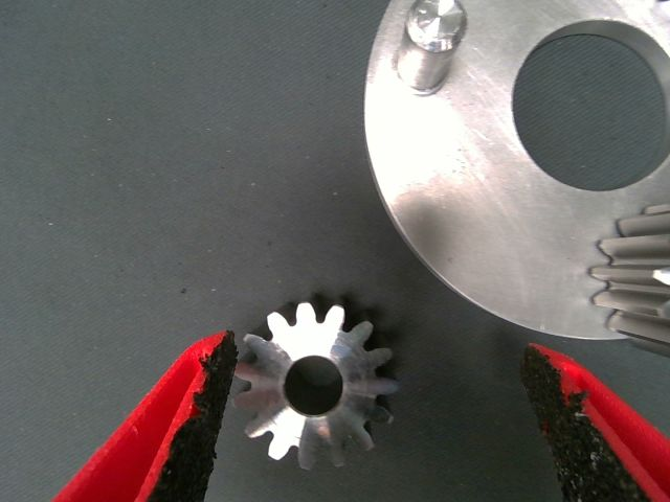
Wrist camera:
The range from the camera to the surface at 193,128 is five inches.
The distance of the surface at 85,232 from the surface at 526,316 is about five inches.
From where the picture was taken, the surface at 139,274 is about five inches away.
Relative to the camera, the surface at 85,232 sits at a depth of five inches.
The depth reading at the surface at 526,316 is five inches.
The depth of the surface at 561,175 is five inches.
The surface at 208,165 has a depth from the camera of five inches.
